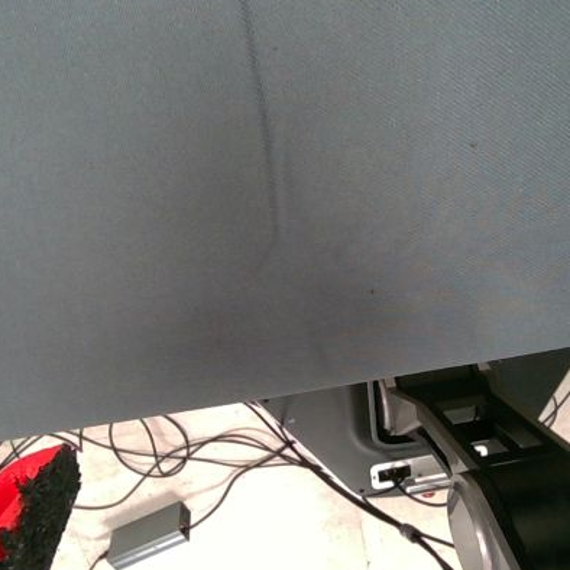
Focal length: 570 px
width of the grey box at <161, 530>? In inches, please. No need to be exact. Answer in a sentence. The real width of the grey box at <161, 530> is roughly 4 in.
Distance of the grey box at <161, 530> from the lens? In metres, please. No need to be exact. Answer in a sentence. In this image, the depth of the grey box at <161, 530> is roughly 1.39 m.
